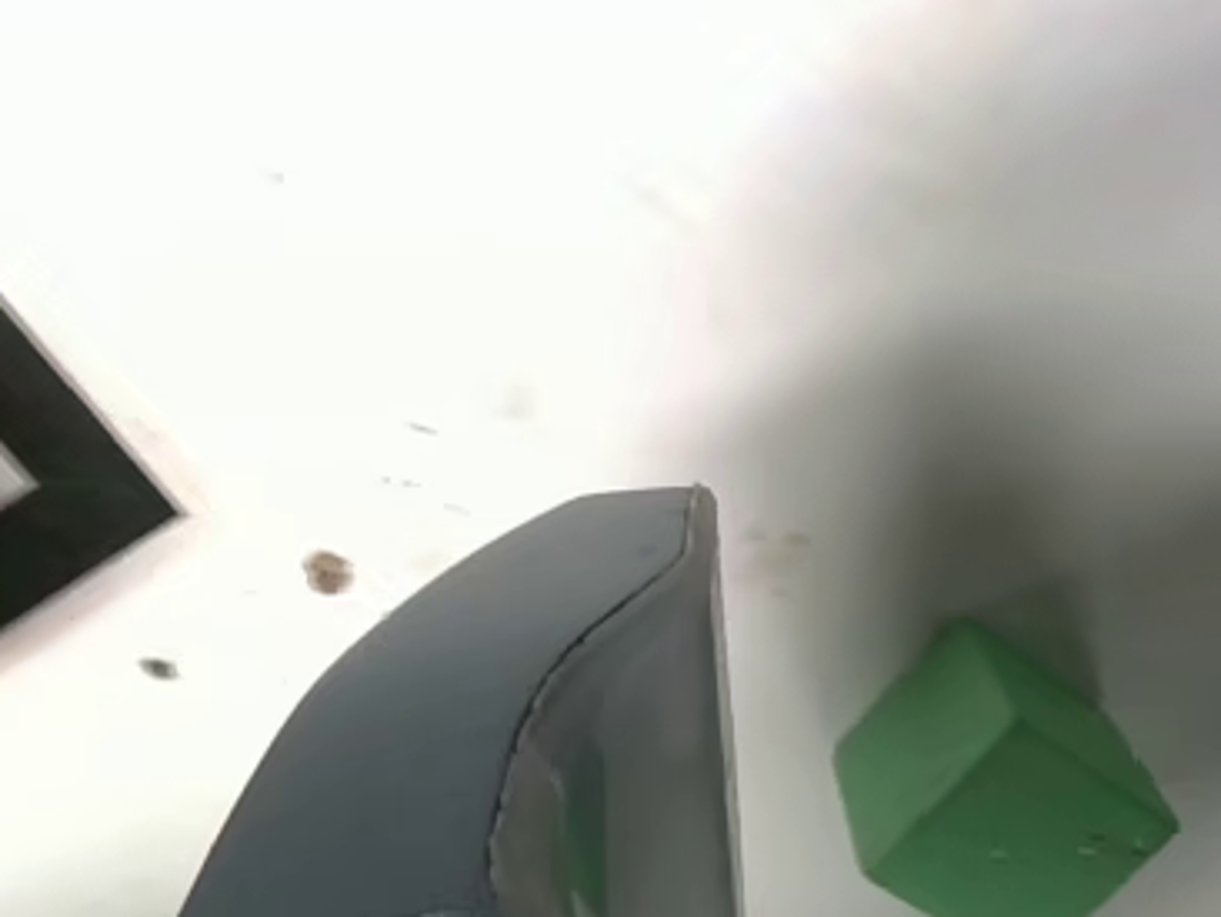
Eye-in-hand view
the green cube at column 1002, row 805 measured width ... 5.3cm
